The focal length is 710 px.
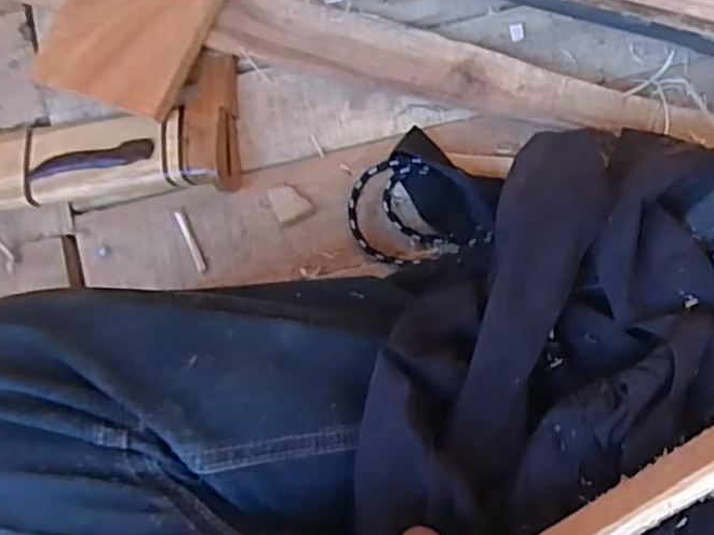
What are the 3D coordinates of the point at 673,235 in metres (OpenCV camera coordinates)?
(0.150, -0.015, 0.313)

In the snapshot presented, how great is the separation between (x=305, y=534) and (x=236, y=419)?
6.3 centimetres

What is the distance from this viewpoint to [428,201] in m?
0.488

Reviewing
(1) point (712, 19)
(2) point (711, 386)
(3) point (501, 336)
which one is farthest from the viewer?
(1) point (712, 19)

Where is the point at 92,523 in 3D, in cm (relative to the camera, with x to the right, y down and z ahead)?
(-9.7, 9.8, 29.4)

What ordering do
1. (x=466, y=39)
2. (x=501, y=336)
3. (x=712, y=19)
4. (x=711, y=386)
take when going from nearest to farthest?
(x=711, y=386) → (x=501, y=336) → (x=712, y=19) → (x=466, y=39)

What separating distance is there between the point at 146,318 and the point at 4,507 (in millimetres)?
86

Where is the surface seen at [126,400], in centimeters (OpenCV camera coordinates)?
(-8.7, 5.3, 30.0)

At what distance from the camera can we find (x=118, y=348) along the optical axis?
311 millimetres

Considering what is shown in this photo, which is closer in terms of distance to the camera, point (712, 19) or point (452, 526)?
point (452, 526)

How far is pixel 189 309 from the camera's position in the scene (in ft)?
1.115

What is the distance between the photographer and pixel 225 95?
53.1 centimetres

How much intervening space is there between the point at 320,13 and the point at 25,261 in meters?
0.279

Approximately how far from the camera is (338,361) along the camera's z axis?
33.3cm

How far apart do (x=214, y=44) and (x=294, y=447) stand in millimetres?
335

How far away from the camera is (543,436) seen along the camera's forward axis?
29.6 centimetres

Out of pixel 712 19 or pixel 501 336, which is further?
pixel 712 19

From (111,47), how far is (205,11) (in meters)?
0.067

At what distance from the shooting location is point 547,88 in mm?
469

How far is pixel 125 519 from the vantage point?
0.297 meters

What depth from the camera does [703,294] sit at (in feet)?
0.958

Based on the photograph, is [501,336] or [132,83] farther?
[132,83]

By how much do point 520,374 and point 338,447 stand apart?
87mm
